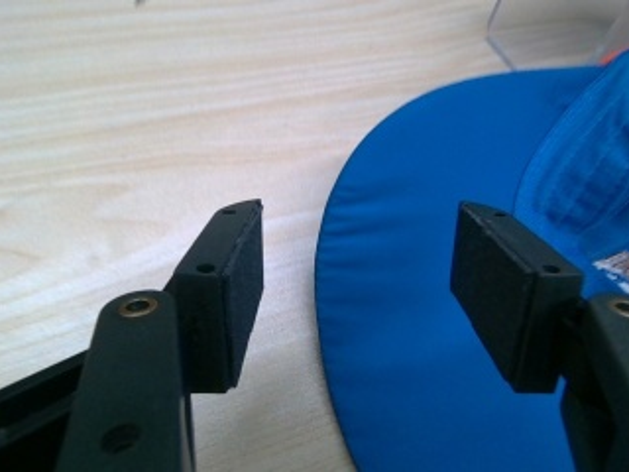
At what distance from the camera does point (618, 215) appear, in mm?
I'd say 158 millimeters.
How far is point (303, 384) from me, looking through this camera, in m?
Its depth is about 0.127 meters.
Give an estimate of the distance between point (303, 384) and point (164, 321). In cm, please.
Roughly 6.8 centimeters in a straight line.
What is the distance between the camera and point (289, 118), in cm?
That's 18.3 centimeters.
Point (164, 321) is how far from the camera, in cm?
It's roughly 6.9 centimeters from the lens.
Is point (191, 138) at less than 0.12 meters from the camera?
Nope.
